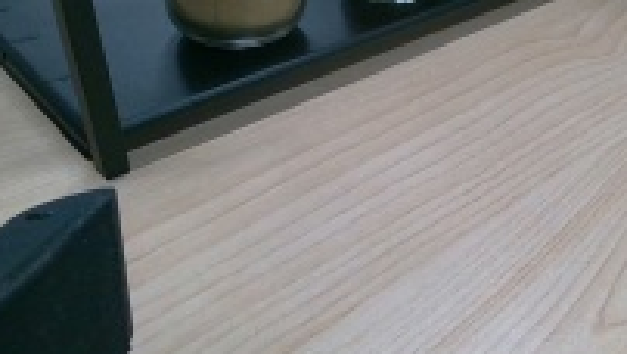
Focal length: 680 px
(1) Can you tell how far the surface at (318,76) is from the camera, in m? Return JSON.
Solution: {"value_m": 0.359}
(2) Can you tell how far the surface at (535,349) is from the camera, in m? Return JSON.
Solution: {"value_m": 0.218}
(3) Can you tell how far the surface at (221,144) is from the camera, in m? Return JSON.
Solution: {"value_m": 0.312}
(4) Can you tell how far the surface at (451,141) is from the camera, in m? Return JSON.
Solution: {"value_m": 0.313}
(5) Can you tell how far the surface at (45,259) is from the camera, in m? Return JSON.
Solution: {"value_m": 0.078}
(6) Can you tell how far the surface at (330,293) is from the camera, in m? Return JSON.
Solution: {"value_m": 0.240}
